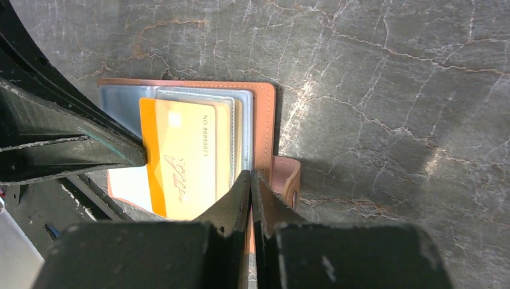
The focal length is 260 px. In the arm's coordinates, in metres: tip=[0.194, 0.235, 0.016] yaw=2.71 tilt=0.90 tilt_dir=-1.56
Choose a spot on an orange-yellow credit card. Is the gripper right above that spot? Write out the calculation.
Orange-yellow credit card: at (177, 123)
Going straight down, the gripper lands at: (258, 172)
Offset right in the image ≈ -0.045 m
Offset up in the image ≈ 0.030 m
Image right, in the arm's axes = (cos(yaw), sin(yaw)) = (cos(2.71), sin(2.71)) = (-0.908, 0.418)
Image up, in the arm's axes = (-sin(yaw), cos(yaw)) = (-0.418, -0.908)
Move = offset right × image right + offset up × image up = -0.045 × (-0.908, 0.418) + 0.030 × (-0.418, -0.908) = (0.028, -0.046) m
Target = tip + move = (0.194, 0.235) + (0.028, -0.046) = (0.222, 0.189) m
Length of the move = √(0.028² + (-0.046)²) = 0.054 m
Lined up (within 0.02 m)? 0.054 ≥ 0.02, so no
